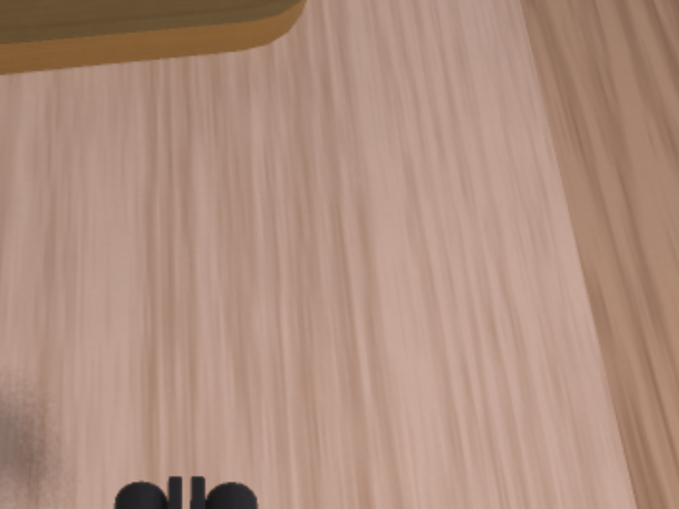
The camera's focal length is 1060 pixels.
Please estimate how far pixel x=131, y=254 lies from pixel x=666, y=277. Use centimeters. I get 15.9cm.
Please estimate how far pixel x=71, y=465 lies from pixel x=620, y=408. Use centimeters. I get 15.0cm.
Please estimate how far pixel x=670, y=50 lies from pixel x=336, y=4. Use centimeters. I get 11.8cm.
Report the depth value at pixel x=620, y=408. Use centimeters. It's roughly 29.8cm from the lens.
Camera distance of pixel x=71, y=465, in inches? Roughly 9.7in.
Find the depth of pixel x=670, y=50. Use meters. The depth is 0.376m.
